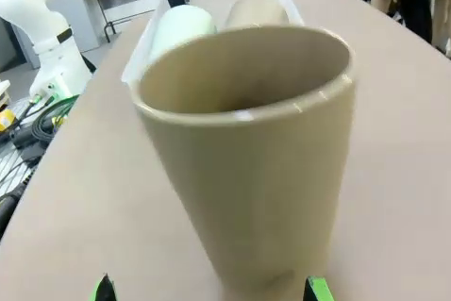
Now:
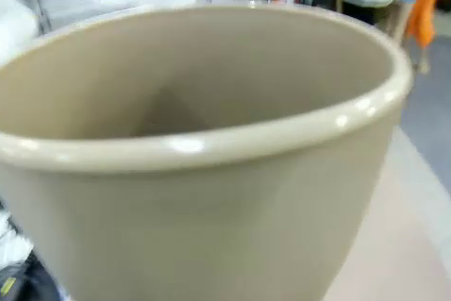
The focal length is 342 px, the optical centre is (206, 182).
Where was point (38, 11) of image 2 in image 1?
[103, 25]
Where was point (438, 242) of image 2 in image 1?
out of view
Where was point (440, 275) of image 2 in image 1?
out of view
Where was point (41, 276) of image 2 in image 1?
hidden
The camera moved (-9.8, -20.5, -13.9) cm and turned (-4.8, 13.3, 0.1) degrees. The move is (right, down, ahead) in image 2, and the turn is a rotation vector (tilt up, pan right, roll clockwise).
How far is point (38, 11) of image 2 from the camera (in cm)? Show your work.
In image 1: (103, 25)
Lens distortion: too large to triangulate
Depth by eye ≈ 323.5 cm
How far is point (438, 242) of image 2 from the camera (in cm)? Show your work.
In image 1: out of view, so can't triangulate
Depth by eye ≈ 138.5 cm
